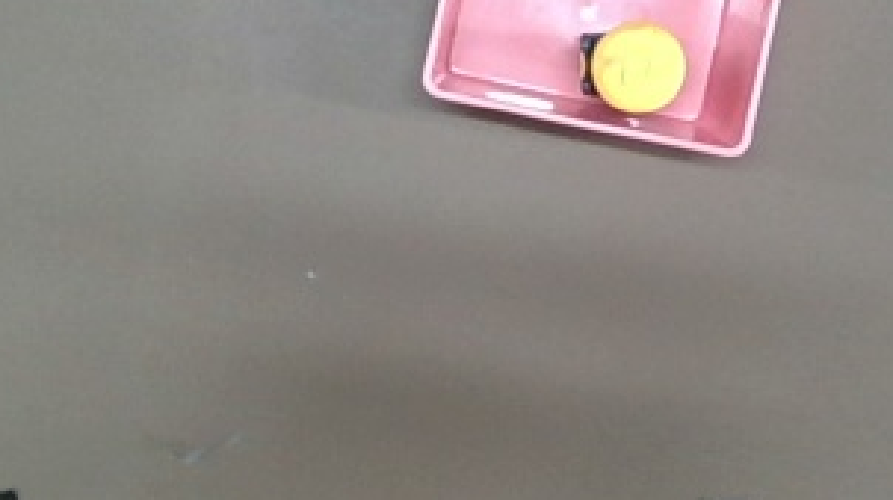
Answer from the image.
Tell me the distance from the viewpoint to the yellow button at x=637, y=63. 48.1 cm
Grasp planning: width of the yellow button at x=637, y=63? 3.9 cm
